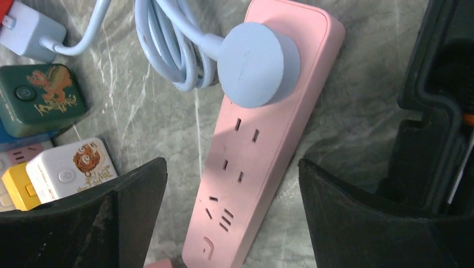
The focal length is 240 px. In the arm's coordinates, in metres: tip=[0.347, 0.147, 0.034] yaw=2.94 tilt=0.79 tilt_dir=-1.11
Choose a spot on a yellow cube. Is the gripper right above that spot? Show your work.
Yellow cube: pixel (15, 178)
Where the gripper would land: (232, 163)
Error right in the image ≈ -0.227 m
Error up in the image ≈ -0.051 m
Image right, in the arm's axes = (cos(yaw), sin(yaw)) = (cos(2.94), sin(2.94)) = (-0.980, 0.200)
Image up, in the arm's axes = (-sin(yaw), cos(yaw)) = (-0.200, -0.980)
Move = error right * image right + error up * image up = -0.227 * (-0.980, 0.200) + (-0.051) * (-0.200, -0.980) = (0.233, 0.005) m
Target = tip + move = (0.347, 0.147) + (0.233, 0.005) = (0.580, 0.152) m
Length of the move = sqrt(0.233^2 + 0.005^2) = 0.233 m
Lined up (within 0.02 m)? 0.233 >= 0.02, so no
